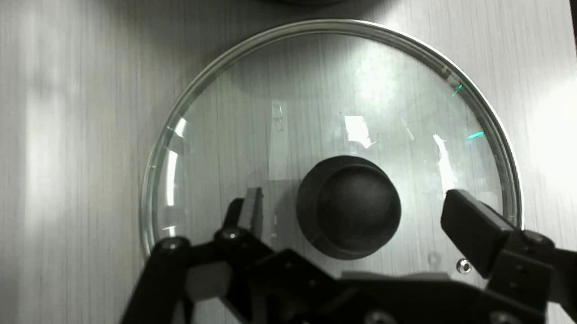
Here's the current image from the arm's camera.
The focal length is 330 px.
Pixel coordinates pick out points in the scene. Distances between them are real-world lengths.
Distance from pixel x=360, y=116 to pixel x=279, y=98?
~5.9 centimeters.
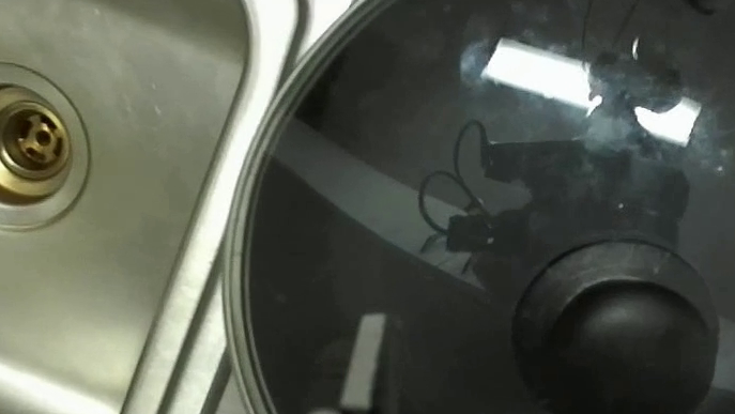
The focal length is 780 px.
Distance from pixel x=61, y=156 to pixel x=105, y=72?
~7.8 centimeters.
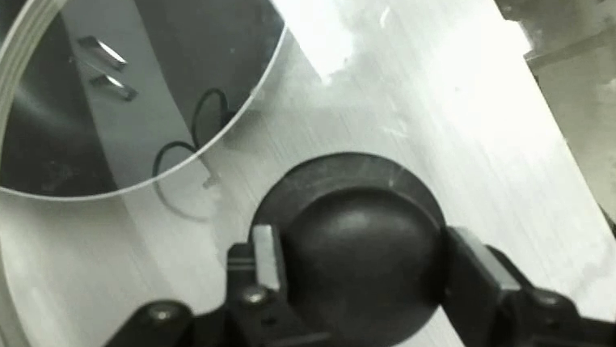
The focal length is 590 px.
Distance from pixel x=307, y=154 to pixel x=226, y=285?
~26.9 centimeters.
